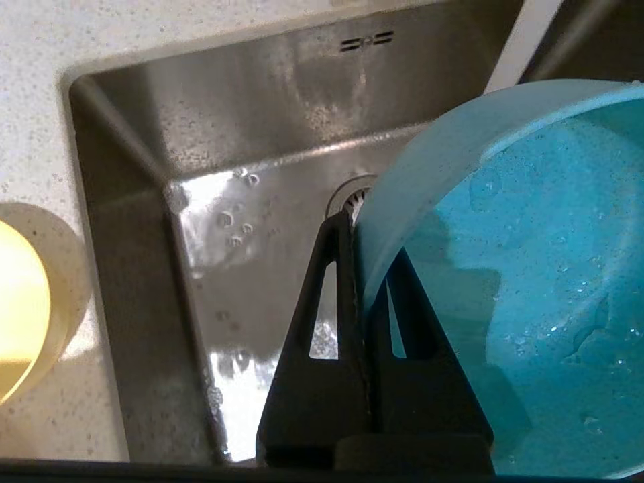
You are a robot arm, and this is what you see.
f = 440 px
Estimate the real-world distance between the point at 88,96 and the point at 611,302. In mm, please. A rough figure will do.
I get 372 mm.
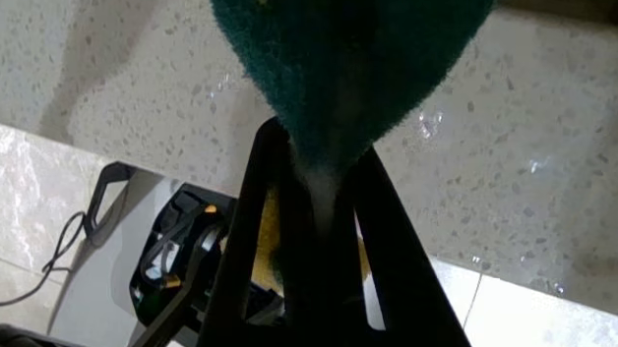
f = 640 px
Estimate the real-world distance between the point at 535,169 and the point at 165,341. In mm, please. A rough figure will do.
I get 812 mm.
